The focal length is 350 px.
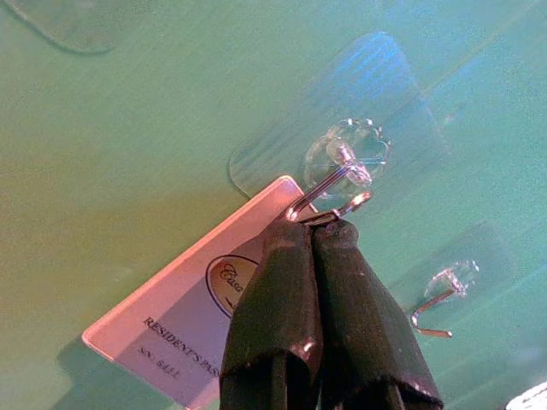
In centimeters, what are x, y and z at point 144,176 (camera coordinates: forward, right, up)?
(10.1, -3.9, 0.9)

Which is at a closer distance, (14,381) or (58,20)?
(58,20)

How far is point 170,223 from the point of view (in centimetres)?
10.8

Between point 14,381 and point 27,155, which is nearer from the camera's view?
point 27,155

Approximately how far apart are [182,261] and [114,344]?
4.1 centimetres

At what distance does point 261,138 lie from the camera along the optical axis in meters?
0.10

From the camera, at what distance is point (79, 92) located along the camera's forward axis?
0.09 metres

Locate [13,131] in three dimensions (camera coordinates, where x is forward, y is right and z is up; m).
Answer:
(0.091, -0.070, 0.020)

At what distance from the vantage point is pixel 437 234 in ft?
0.45

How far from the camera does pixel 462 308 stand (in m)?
0.17

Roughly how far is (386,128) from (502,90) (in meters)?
0.04

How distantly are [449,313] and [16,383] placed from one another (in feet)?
0.60

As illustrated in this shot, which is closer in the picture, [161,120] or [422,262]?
[161,120]

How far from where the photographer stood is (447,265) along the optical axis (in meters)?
0.15

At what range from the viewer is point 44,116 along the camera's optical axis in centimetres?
9.1

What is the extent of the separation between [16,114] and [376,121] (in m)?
0.10

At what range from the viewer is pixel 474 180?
126mm
